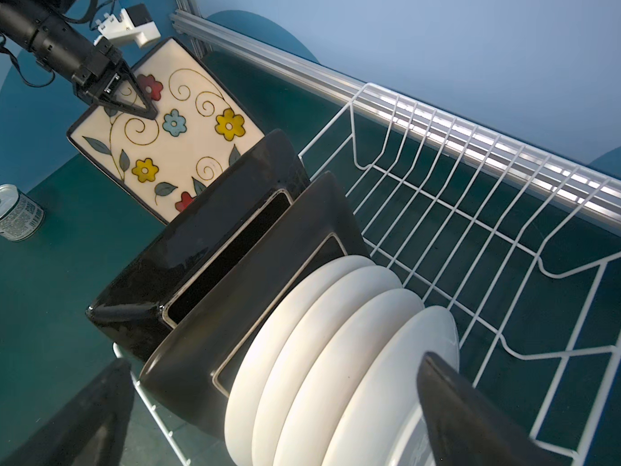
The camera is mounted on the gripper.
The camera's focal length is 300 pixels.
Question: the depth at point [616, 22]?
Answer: 30.5 cm.

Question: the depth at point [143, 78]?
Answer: 37.7 cm.

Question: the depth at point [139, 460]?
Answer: 35.4 cm.

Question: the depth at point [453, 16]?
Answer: 37.5 cm.

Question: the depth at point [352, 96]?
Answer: 47.6 cm.

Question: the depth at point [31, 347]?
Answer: 40.9 cm.

